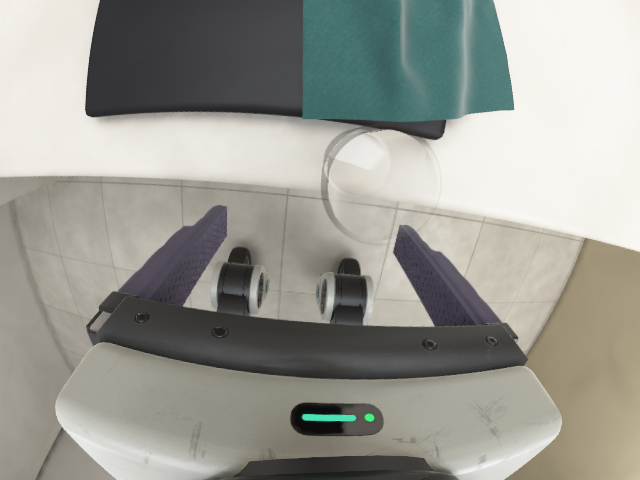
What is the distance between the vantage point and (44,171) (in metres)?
0.198

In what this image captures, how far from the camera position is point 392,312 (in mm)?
1202

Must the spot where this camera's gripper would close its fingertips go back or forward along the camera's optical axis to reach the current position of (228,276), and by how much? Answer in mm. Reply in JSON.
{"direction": "forward", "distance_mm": 391}

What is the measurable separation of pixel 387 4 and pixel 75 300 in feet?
5.950

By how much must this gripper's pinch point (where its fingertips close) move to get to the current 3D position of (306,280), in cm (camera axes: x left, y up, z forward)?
(4.9, -16.9, 90.9)

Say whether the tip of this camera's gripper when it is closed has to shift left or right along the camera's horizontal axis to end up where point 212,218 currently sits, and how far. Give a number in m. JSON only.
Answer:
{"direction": "left", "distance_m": 0.064}

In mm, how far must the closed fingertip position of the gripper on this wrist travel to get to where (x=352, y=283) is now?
443

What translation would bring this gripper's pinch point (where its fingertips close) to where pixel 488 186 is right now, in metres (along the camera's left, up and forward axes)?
(-0.160, 0.042, 0.017)

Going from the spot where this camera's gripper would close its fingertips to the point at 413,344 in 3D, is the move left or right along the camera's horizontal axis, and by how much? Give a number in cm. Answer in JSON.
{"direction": "right", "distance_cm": 3.2}

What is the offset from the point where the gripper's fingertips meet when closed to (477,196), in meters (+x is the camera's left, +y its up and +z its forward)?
(-0.149, 0.032, 0.020)

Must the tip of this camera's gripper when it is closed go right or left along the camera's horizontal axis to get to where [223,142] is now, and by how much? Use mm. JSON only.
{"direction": "left", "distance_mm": 71}

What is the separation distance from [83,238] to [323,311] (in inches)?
46.99

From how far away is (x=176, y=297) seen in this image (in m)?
0.116

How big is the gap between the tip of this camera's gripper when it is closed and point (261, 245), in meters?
0.869

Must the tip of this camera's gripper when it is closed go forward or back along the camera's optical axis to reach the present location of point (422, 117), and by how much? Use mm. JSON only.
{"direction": "back", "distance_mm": 30}

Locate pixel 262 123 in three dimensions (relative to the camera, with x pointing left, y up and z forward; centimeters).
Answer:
(4.4, 8.9, 20.0)

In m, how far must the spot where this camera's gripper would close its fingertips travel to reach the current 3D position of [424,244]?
0.081

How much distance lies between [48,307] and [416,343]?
2.115 metres

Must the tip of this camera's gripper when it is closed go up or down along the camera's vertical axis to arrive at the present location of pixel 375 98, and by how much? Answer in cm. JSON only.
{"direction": "up", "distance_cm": 8.9}

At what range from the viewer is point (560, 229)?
25.0 cm
